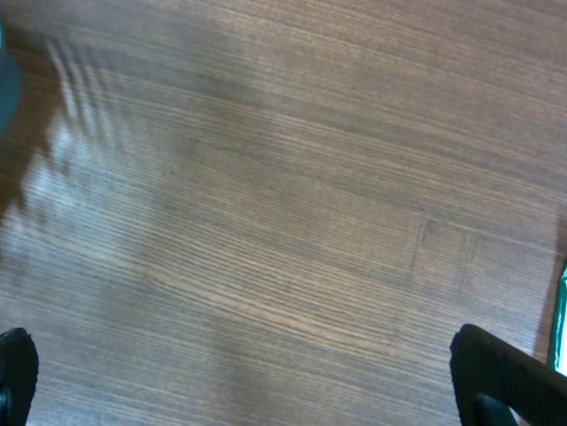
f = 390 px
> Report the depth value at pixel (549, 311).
Somewhere near 10.7 inches.
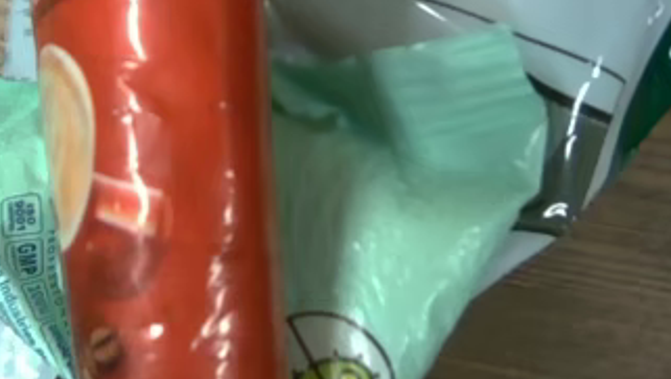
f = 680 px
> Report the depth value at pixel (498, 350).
Somewhere near 6.2 inches.
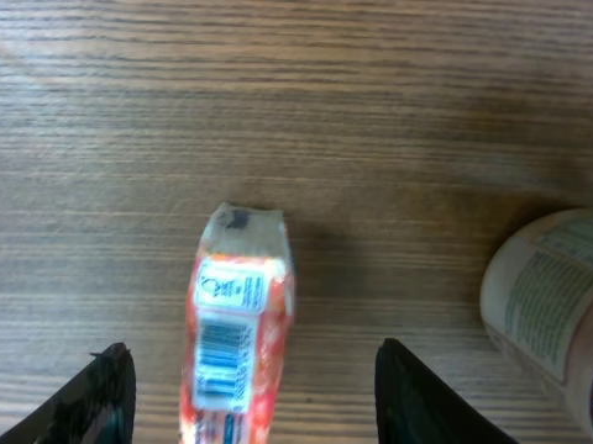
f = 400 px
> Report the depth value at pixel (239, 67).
Somewhere near 5.5 inches.
